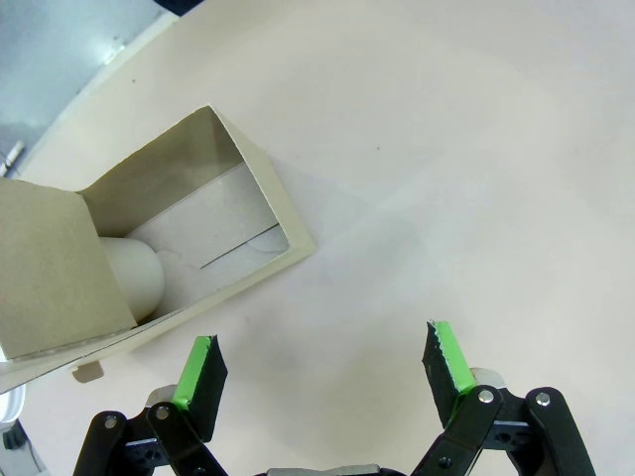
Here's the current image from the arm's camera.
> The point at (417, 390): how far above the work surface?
0.0cm
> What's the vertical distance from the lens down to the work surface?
23.8cm
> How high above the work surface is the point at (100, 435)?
16.8cm
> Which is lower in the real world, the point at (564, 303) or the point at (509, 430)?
The point at (564, 303)
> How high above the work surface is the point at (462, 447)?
16.2cm
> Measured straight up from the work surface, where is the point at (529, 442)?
14.9cm
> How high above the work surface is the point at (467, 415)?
15.1cm
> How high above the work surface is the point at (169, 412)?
15.5cm
